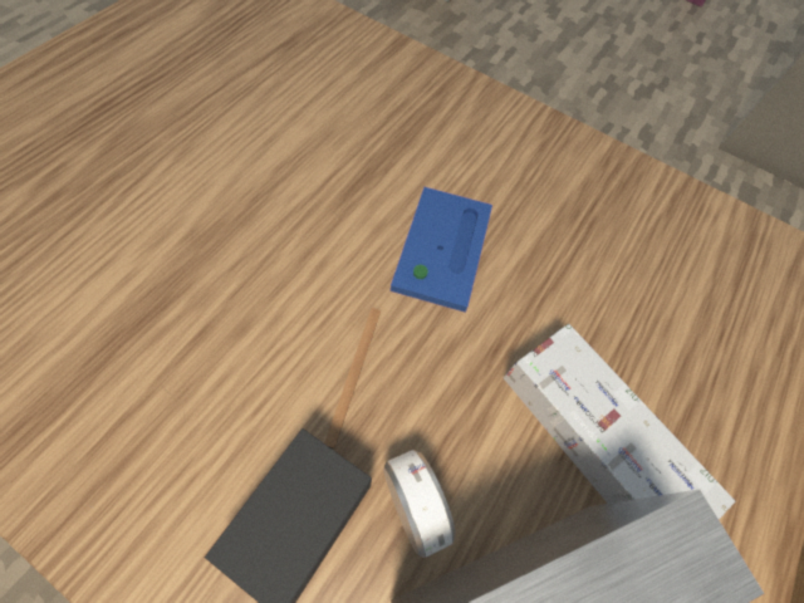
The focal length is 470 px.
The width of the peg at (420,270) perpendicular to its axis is 1.7 cm.
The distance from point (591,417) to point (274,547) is 30.9 cm.
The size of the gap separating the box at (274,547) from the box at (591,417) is 18.4 cm.
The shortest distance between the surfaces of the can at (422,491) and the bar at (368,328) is 6.0 cm.
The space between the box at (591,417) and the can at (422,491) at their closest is 13.4 cm.
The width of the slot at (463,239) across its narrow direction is 1.9 cm.
